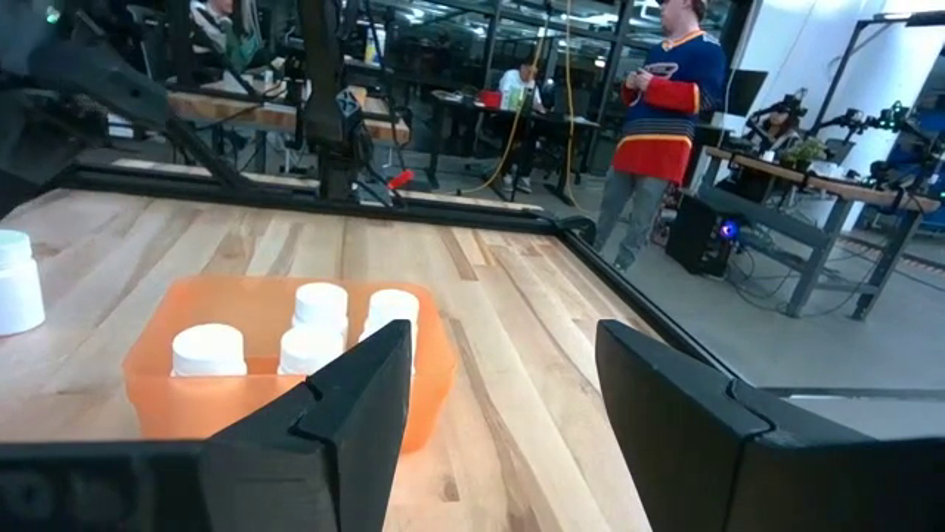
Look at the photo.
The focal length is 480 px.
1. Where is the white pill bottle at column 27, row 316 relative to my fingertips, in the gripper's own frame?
0.344 metres to the left, 0.107 metres down, 0.226 metres forward
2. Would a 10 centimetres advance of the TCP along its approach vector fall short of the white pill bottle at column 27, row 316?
yep
